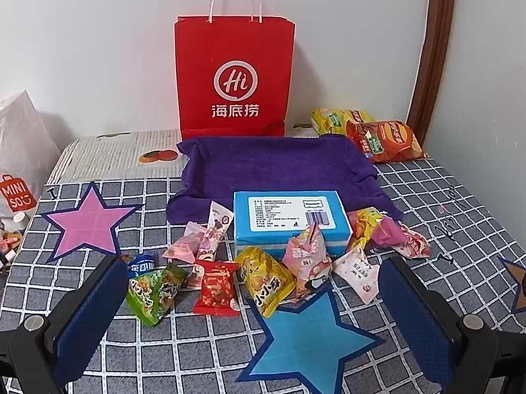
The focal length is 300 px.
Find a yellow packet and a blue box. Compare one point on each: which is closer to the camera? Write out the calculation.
Yellow packet: pixel (268, 281), depth ≈ 34.1 cm
Blue box: pixel (268, 217), depth ≈ 39.6 cm
Compare the depths: 34.1 < 39.6
Closer: yellow packet
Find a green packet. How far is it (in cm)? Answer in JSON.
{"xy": [152, 292], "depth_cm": 30.7}
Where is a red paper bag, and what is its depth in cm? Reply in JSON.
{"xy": [233, 64], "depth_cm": 54.0}
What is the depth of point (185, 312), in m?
0.329
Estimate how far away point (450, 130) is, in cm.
73.6
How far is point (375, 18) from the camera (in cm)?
66.3
